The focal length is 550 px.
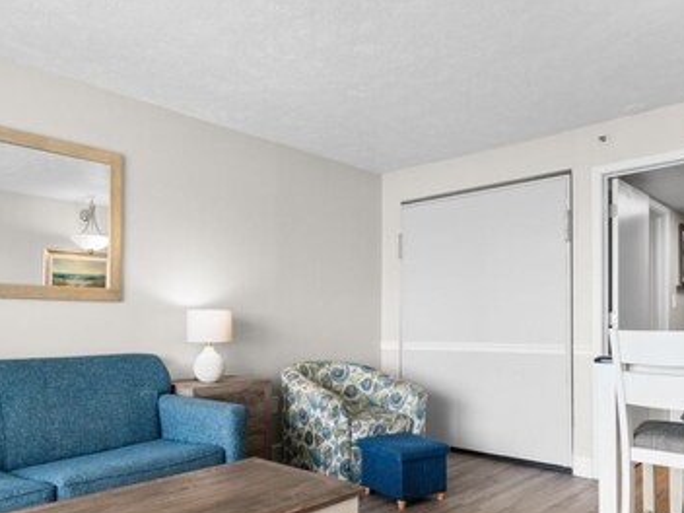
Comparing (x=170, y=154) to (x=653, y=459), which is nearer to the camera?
(x=653, y=459)

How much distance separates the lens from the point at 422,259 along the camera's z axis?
15.9 ft

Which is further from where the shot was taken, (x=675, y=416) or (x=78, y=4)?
(x=675, y=416)

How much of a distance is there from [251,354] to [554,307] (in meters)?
2.18

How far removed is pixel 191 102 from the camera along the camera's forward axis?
342cm

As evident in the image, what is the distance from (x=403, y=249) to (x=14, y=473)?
3564mm

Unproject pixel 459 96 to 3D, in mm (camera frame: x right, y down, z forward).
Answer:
(676, -933, 3523)

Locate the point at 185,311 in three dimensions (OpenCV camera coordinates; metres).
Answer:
(-1.02, 0.36, 3.45)

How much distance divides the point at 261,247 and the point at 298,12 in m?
1.84

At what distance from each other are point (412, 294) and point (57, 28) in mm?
3333

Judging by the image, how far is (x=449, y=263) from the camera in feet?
15.3

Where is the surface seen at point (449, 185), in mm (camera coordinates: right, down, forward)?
(855, -555, 4754)

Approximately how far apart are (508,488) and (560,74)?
8.09 ft

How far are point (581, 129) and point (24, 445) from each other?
3972 mm

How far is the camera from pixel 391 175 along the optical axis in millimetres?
5151

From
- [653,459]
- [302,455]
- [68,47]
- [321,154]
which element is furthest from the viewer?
[321,154]

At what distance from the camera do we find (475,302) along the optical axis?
4509 mm

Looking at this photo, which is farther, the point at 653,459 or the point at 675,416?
the point at 675,416

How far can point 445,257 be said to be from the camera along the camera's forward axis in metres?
4.70

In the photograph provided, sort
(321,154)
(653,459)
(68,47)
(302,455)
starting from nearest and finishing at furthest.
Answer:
(653,459) < (68,47) < (302,455) < (321,154)

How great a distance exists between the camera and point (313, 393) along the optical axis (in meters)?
3.43

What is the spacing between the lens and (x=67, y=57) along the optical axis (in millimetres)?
2792

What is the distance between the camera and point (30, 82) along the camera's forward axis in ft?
9.33
